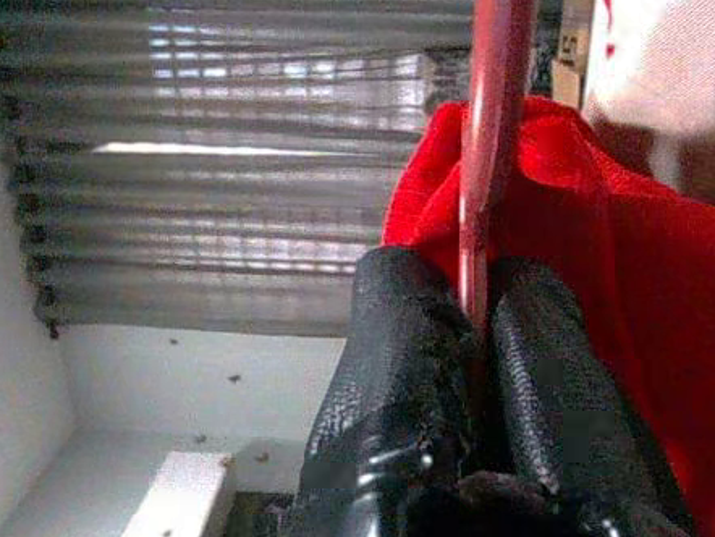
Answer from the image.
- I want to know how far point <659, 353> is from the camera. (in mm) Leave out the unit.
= 100
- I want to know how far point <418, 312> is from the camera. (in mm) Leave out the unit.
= 72
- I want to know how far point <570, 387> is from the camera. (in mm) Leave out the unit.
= 65
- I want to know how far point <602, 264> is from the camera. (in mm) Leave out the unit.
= 103
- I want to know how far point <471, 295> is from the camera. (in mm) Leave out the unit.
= 80
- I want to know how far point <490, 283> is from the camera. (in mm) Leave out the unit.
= 82
